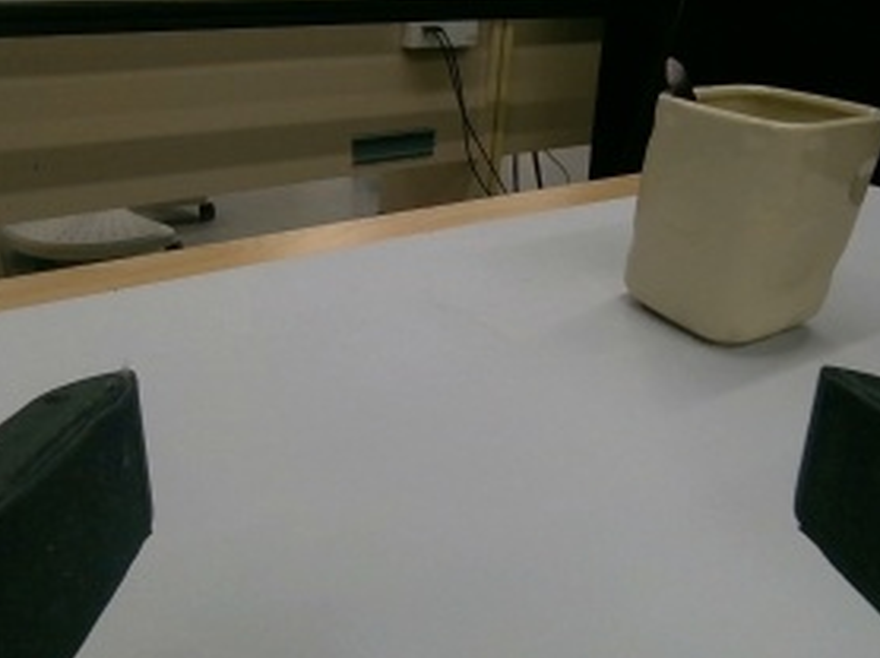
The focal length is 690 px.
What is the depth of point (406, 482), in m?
0.249
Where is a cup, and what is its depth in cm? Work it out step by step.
Pixel: (751, 210)
Endpoints: (640, 190), (850, 237)
Span in the image = sqrt((850 - 640)**2 + (237 - 190)**2) = 215 px
True span ~ 9.9 cm
Distance = focal length * true span / span in the image = 690 * 9.9 / 215 = 31.8 cm
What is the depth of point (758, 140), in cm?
28.4
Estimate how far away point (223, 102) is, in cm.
136.9
